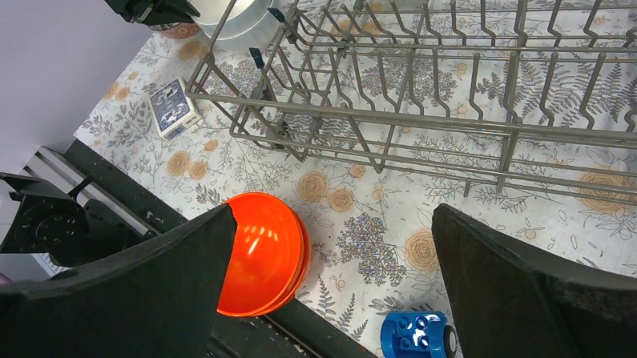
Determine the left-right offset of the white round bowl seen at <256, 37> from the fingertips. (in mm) My estimate is 107 millimetres left.
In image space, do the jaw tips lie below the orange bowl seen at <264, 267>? No.
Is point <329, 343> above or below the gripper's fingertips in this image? Point <329, 343> appears below the gripper's fingertips in the image.
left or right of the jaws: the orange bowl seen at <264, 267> Should be left.
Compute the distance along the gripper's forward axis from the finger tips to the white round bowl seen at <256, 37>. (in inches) 14.5 inches from the fingertips.
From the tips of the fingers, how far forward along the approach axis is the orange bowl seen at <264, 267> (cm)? Around 6.1 centimetres to go.
